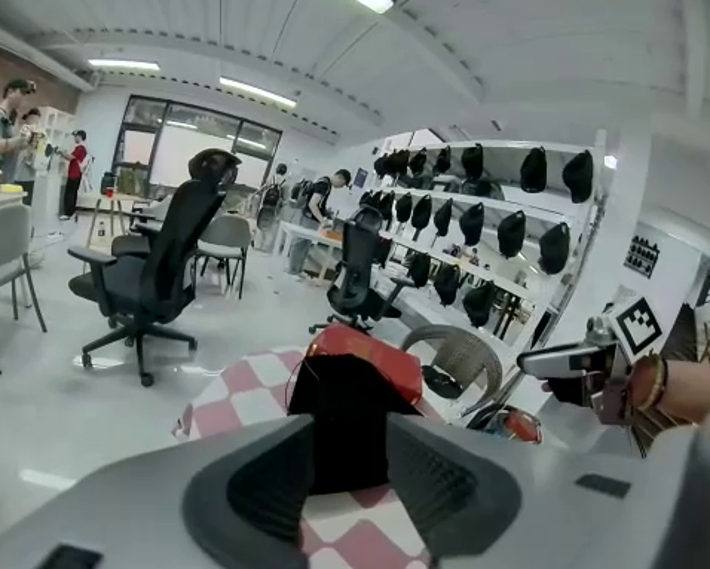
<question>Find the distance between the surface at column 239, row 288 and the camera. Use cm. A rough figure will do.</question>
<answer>I'd say 207 cm.</answer>
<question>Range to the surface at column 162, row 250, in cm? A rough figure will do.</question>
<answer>Looks like 74 cm.</answer>
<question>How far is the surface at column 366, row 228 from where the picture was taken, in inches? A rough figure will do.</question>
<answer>61 in.</answer>
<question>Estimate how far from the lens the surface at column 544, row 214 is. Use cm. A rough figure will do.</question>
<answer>Estimated at 97 cm.</answer>
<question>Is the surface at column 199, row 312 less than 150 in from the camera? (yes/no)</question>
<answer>Yes.</answer>
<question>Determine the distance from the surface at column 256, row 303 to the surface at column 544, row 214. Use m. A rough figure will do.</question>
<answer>I get 2.34 m.</answer>
